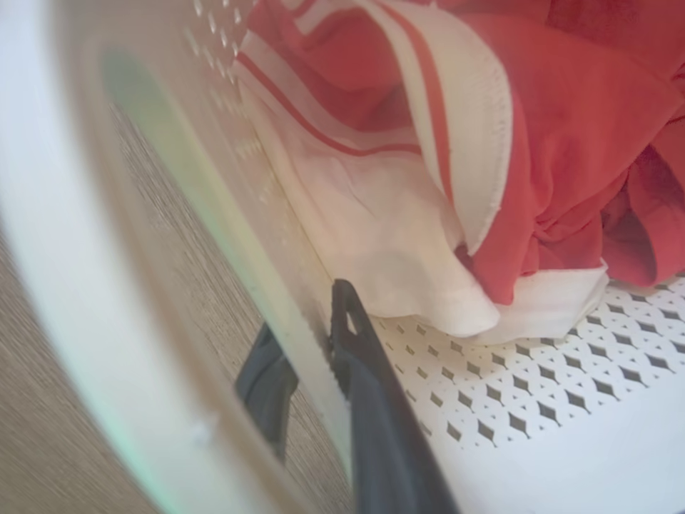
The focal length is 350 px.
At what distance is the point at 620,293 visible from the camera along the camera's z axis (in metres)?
0.160

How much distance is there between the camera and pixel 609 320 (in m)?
0.153

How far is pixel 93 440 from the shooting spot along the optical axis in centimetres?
26.3

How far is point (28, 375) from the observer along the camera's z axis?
233 mm

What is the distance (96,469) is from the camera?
27.3cm

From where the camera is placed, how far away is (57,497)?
0.275 meters

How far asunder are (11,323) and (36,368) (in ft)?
0.125

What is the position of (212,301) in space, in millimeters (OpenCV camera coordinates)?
(-89, 30, 233)

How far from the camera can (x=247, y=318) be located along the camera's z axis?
23.8cm

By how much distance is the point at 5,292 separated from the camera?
0.688ft

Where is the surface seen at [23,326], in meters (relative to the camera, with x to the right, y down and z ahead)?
(-0.215, 0.047, 0.220)

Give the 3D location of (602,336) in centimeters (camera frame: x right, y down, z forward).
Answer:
(11.0, 3.4, 15.0)

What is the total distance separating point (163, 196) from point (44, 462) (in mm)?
249

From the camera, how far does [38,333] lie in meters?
0.223
